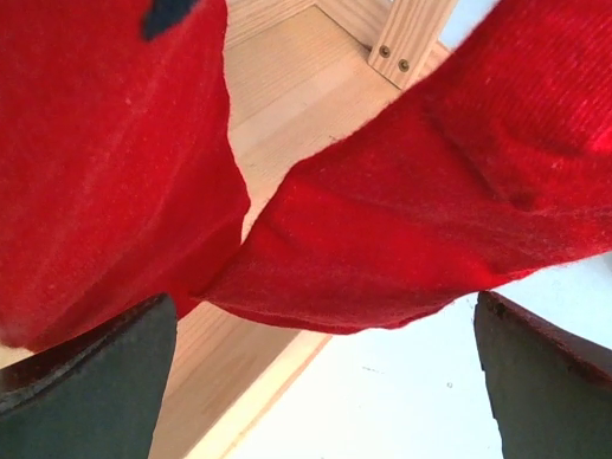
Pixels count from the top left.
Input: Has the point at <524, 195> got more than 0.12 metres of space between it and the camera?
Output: No.
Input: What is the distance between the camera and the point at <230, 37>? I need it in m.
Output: 0.424
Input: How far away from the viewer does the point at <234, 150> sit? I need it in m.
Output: 0.384
